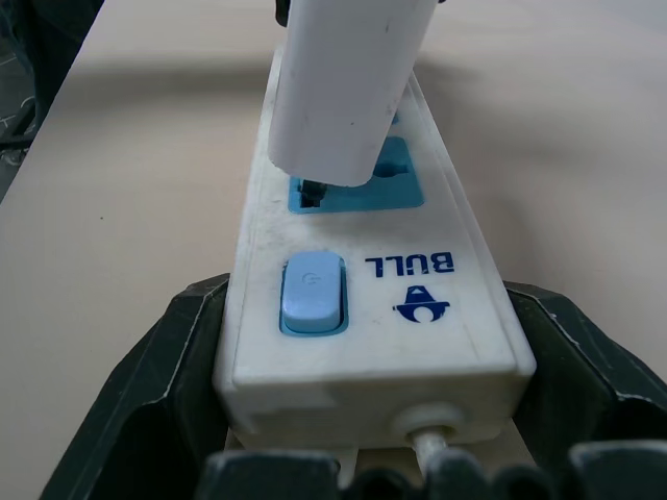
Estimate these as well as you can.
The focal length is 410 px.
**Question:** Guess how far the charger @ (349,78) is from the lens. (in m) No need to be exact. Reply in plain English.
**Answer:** In camera coordinates, the charger @ (349,78) has a depth of 0.07 m.

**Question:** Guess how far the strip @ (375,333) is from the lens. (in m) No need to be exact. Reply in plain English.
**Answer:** In camera coordinates, the strip @ (375,333) has a depth of 0.07 m.

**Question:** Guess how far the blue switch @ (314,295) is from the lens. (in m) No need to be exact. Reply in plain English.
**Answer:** In camera coordinates, the blue switch @ (314,295) has a depth of 0.07 m.

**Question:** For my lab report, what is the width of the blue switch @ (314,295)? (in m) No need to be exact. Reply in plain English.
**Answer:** Side to side, the width of the blue switch @ (314,295) is about 0.01 m.

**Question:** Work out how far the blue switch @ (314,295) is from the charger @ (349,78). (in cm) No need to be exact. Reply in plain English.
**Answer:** The segment joining the blue switch @ (314,295) and the charger @ (349,78) has a length of 4 cm.

